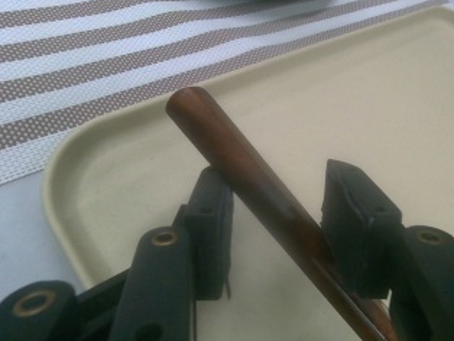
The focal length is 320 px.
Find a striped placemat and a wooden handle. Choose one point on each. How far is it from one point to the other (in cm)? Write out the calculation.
Striped placemat: at (55, 58), depth ≈ 15.2 cm
Wooden handle: at (204, 123), depth ≈ 8.4 cm
Difference across the image ≈ 9.2 cm
Depth difference = 15.2 − 8.4 = 6.8 cm
Straight-line distance = √(difference across the image² + depth difference²) = √(9.2² + 6.8²) = 11.4 cm
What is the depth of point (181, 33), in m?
0.187
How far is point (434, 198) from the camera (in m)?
0.176
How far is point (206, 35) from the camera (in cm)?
19.2
